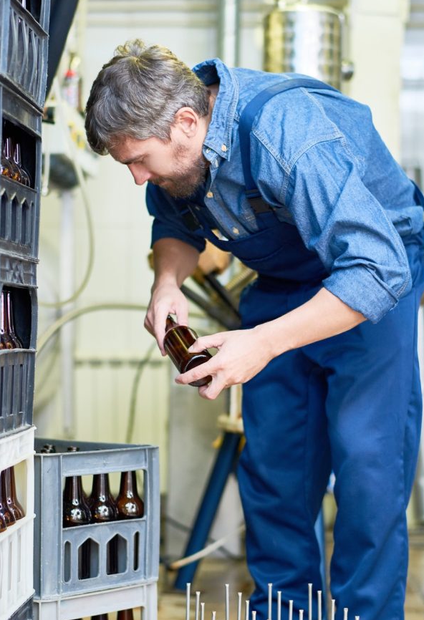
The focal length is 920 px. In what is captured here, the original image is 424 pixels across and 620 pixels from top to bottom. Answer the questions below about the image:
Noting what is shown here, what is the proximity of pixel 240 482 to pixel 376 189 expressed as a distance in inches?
26.5

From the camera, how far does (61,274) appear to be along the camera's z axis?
3384mm

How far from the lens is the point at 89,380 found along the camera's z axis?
3.81m

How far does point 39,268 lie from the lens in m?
3.20

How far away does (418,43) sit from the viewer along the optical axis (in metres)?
3.91

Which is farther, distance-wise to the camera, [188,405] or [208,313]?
[188,405]

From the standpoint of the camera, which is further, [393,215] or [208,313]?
[208,313]

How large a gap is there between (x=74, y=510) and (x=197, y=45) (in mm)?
2626

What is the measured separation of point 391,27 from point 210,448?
1.63 m

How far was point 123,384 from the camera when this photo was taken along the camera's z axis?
3.81 metres

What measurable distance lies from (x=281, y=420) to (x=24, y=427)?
0.58 metres

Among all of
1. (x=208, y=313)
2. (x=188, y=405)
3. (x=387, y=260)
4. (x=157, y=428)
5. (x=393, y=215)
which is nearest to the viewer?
(x=387, y=260)

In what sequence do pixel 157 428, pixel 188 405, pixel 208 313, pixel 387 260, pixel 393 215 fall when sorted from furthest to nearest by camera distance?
pixel 157 428 > pixel 188 405 > pixel 208 313 > pixel 393 215 > pixel 387 260

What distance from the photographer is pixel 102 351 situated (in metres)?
3.82

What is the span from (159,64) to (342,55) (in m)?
1.95

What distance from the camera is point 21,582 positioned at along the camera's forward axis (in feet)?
4.87

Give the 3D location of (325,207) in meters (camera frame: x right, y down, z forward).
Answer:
(0.18, -0.16, 1.47)

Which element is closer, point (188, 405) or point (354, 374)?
point (354, 374)

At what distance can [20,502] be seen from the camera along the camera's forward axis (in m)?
1.55

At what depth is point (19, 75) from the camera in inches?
56.3

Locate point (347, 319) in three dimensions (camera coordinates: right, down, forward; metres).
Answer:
(0.22, 0.02, 1.47)

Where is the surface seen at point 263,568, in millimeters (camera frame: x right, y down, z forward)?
(108, 540, 1888)

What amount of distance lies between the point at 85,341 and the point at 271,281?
80.9 inches
